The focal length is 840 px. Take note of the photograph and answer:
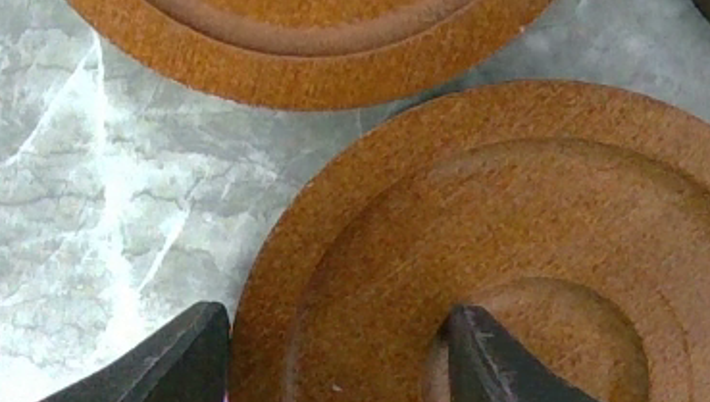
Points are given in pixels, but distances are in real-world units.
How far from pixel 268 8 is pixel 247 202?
0.119ft

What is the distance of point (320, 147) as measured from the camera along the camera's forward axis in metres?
0.155

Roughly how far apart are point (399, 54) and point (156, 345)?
0.061 meters

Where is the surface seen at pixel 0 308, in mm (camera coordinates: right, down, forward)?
(-68, 21, 162)

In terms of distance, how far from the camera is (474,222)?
145 mm

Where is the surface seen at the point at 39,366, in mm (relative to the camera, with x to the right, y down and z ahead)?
(-61, 32, 163)

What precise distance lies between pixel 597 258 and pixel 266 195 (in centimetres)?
6.1

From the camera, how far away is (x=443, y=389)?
0.493ft

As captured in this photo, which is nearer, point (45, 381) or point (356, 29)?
point (356, 29)

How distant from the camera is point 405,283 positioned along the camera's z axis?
14.7 centimetres

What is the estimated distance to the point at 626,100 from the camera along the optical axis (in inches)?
5.46

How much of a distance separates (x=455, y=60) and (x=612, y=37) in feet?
0.104

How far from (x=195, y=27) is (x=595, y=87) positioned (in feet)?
0.224

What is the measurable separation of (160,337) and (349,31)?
59 millimetres

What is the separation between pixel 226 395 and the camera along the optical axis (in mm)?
151

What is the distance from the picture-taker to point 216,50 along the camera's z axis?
0.143 meters

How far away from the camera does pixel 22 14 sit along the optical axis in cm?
15.6

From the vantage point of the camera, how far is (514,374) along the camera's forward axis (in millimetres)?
104

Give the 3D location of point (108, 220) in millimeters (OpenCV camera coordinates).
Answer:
(-46, 4, 159)
